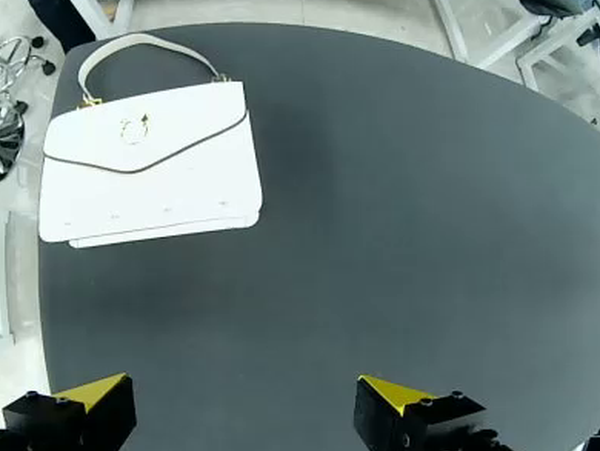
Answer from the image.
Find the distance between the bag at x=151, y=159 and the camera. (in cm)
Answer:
24.4 centimetres
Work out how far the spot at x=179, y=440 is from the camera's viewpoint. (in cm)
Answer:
28.4 centimetres
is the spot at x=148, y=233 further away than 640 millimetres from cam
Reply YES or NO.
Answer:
NO
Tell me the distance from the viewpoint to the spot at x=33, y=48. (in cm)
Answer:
102.9 centimetres
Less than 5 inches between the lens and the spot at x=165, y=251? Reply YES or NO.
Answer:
NO
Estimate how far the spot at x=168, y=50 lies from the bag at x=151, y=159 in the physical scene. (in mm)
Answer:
180 millimetres
